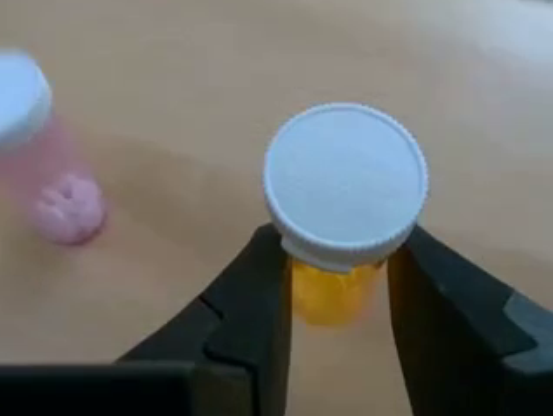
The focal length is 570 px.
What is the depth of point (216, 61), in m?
0.215
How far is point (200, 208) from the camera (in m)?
0.181
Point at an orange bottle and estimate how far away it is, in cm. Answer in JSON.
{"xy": [341, 211], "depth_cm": 8.1}
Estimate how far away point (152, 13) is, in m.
0.230
